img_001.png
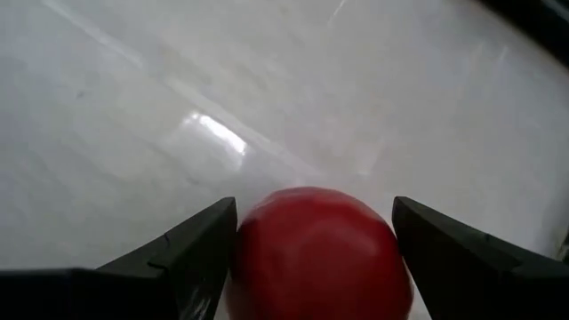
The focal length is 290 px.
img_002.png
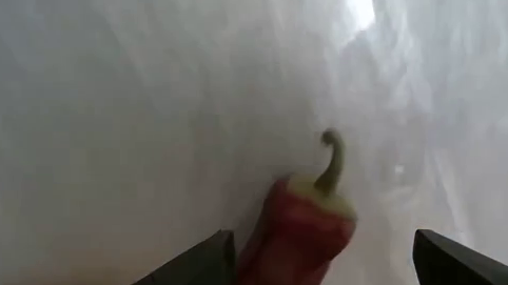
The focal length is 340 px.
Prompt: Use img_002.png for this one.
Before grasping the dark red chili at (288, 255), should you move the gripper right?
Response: no

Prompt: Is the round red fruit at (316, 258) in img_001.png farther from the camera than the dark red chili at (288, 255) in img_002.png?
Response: no

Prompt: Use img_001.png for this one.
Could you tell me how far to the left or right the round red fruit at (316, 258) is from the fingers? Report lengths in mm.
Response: left 2 mm

